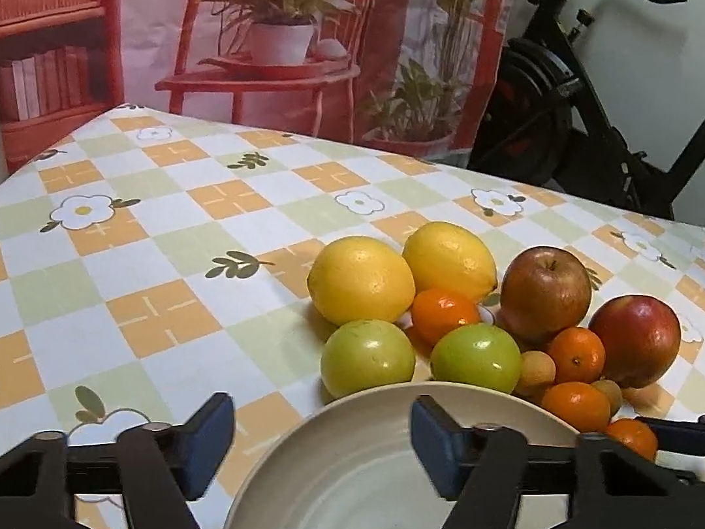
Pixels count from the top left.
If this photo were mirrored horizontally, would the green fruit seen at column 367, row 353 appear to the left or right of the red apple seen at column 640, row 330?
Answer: right
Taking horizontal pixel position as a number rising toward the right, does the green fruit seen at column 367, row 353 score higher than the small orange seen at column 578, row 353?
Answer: no
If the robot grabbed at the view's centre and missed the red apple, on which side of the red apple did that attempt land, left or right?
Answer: left
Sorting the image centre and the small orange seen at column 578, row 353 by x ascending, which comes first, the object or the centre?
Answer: the centre
